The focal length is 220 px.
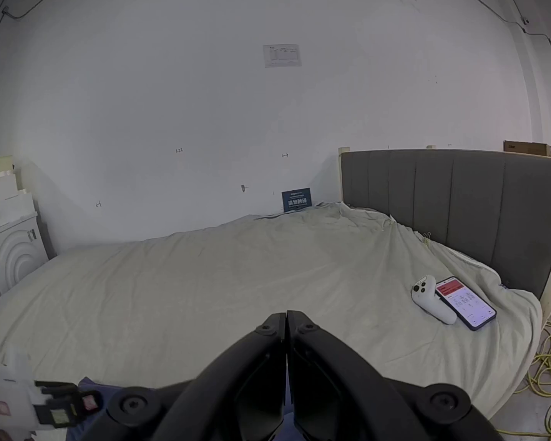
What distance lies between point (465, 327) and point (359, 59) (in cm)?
155.8

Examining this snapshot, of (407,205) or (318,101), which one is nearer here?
(407,205)

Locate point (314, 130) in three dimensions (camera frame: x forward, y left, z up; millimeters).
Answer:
(1223, -226, 539)

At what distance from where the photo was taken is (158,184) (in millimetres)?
1156

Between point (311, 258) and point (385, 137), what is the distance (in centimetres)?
114.9

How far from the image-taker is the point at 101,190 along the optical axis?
3.604 feet

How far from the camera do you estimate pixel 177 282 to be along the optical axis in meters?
0.61

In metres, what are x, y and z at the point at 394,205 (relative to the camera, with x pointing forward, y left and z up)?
(0.738, -0.446, 0.056)

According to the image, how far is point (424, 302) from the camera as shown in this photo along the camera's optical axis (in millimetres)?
353

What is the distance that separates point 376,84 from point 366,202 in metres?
0.92

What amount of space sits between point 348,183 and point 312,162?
272 millimetres

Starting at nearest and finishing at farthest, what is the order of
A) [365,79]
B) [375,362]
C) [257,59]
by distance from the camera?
[375,362] → [257,59] → [365,79]

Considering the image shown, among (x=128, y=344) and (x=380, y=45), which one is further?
(x=380, y=45)

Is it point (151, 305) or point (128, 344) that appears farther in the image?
point (151, 305)

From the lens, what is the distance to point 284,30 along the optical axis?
1023mm

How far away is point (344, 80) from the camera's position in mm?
1162

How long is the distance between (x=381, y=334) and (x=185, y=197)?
1.18m

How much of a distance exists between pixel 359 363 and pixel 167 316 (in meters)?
0.53

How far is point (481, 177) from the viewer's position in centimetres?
34.9

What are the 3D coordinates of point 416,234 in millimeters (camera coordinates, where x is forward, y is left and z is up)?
(590, -439, -44)

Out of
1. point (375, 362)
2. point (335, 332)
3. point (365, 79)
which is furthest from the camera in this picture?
point (365, 79)

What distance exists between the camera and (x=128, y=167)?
1.10m

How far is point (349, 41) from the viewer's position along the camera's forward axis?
1086 mm
